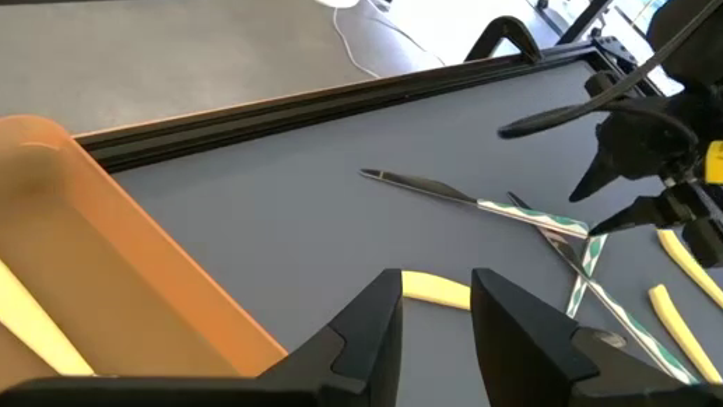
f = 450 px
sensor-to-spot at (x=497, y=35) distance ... 0.56 m
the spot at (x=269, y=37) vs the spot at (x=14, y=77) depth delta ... 0.43 m
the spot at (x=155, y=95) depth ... 1.40 m
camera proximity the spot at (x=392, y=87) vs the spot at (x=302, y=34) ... The spot at (x=392, y=87)
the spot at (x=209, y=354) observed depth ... 0.27 m
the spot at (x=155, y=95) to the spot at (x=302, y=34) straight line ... 0.64 m
